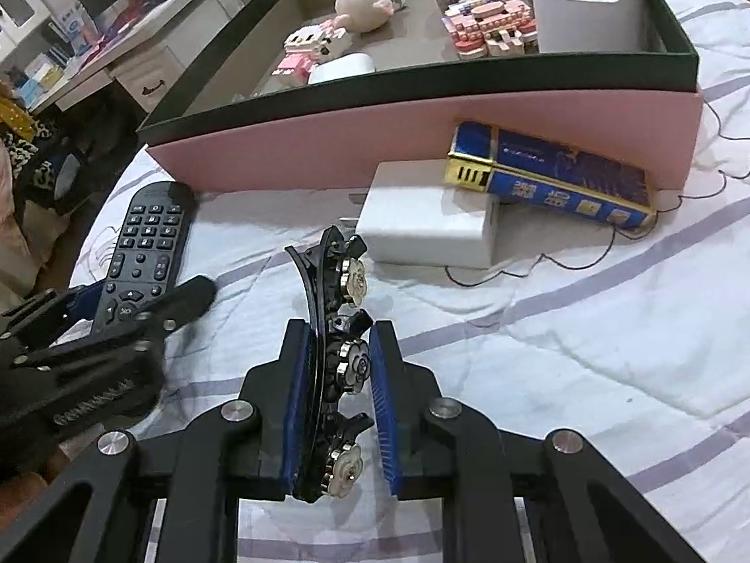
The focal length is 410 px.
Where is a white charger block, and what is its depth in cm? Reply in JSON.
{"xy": [416, 218], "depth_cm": 14.6}
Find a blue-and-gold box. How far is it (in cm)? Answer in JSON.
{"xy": [518, 168], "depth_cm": 12.4}
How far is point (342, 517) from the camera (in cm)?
10.7
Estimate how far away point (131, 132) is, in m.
1.620
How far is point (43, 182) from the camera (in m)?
1.379
